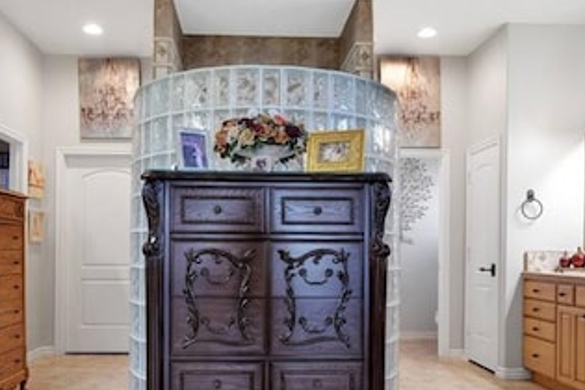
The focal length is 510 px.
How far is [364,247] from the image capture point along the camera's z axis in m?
2.12

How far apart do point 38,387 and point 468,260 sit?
4.02 m

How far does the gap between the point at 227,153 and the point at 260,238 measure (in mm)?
468

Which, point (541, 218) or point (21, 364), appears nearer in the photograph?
point (21, 364)

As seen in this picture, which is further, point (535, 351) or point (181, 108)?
point (535, 351)

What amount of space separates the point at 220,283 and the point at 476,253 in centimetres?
350

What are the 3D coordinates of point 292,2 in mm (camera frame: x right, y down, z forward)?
(-19, -1497, 4173)

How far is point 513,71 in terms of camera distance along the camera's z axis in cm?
455

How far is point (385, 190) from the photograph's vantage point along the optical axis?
214 centimetres

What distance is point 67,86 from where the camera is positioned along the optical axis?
505 centimetres

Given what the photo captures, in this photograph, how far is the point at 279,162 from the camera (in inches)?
92.6

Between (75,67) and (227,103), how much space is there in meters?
3.05

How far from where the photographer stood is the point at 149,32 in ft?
15.2

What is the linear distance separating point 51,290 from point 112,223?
90 cm

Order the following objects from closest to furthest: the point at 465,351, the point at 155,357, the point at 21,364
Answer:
the point at 155,357 → the point at 21,364 → the point at 465,351

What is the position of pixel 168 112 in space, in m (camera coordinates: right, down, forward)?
(-0.70, -0.45, 2.82)

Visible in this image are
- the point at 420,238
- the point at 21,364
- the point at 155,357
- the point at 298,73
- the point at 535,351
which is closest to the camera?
the point at 155,357

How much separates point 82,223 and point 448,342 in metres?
3.87

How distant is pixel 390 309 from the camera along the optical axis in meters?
2.93

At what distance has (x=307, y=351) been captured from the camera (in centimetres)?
206

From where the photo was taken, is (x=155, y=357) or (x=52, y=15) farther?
(x=52, y=15)

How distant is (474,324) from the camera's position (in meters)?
4.84

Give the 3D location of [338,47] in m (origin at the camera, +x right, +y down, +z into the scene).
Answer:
(0.40, -1.32, 4.80)
